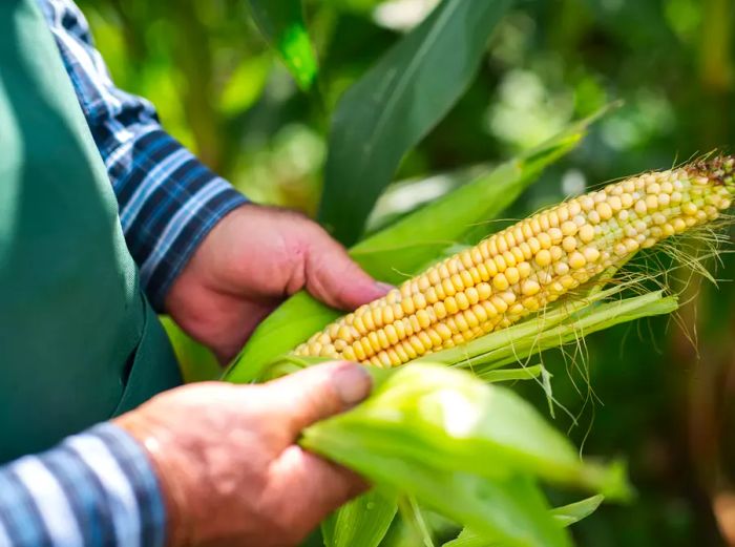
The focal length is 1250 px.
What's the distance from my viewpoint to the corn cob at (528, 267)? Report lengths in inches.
The depth is 20.9 in.
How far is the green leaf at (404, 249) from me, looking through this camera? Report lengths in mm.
Looks like 614 mm.
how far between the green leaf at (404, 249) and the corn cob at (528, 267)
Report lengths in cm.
approx 9.7 cm
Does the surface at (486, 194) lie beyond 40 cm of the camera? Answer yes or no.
Yes
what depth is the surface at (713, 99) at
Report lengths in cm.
81.7 cm.
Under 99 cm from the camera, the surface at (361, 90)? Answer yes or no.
Yes
